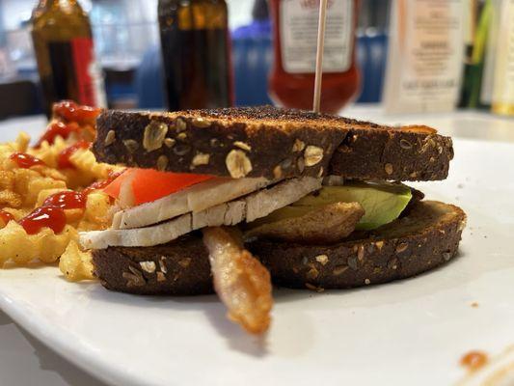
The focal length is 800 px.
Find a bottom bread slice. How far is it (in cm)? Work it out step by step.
Position in the image: (295, 259)
Endpoints: (98, 276), (457, 241)
Apparent size = √((457 - 98)² + (276 - 241)²) = 361 px
Physical size ≈ 12.0 cm
Distance = focal length · physical size / apparent size = 800 · 12.0 / 361 = 26.6 cm
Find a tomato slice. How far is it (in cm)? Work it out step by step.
Position in the image: (153, 183)
Endpoints: (103, 189), (214, 177)
Apparent size = √((214 - 103)² + (189 - 177)²) = 112 px
Physical size ≈ 3.8 cm
Distance = focal length · physical size / apparent size = 800 · 3.8 / 112 = 27.1 cm
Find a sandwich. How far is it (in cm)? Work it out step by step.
Position in the image: (268, 205)
Endpoints: (80, 236), (462, 210)
Apparent size = √((462 - 80)² + (236 - 210)²) = 383 px
Physical size ≈ 12.6 cm
Distance = focal length · physical size / apparent size = 800 · 12.6 / 383 = 26.3 cm
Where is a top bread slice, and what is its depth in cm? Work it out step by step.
Position in the image: (270, 144)
Endpoints: (96, 138), (452, 152)
Apparent size = √((452 - 96)² + (152 - 138)²) = 356 px
Physical size ≈ 11.6 cm
Distance = focal length · physical size / apparent size = 800 · 11.6 / 356 = 26.1 cm
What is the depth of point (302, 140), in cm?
25.7
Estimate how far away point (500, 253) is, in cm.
28.2
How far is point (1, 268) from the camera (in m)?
0.28
